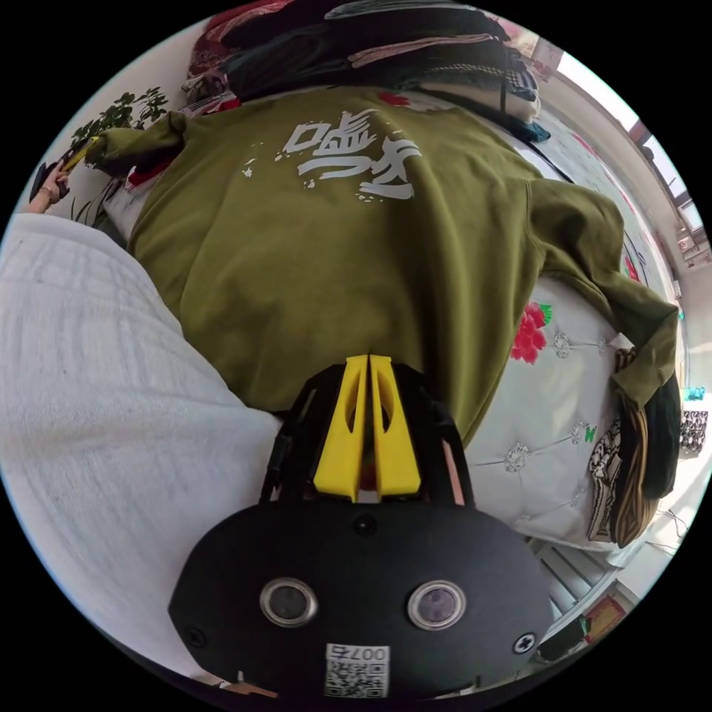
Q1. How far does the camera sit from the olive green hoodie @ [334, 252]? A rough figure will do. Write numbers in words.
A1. Twenty centimetres.

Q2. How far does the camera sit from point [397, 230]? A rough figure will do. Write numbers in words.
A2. Twenty centimetres.

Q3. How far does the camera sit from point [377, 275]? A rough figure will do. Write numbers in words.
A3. Twenty centimetres.

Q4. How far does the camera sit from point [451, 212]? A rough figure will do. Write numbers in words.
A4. Nineteen centimetres.

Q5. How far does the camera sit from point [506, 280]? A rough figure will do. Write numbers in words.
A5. Nineteen centimetres.

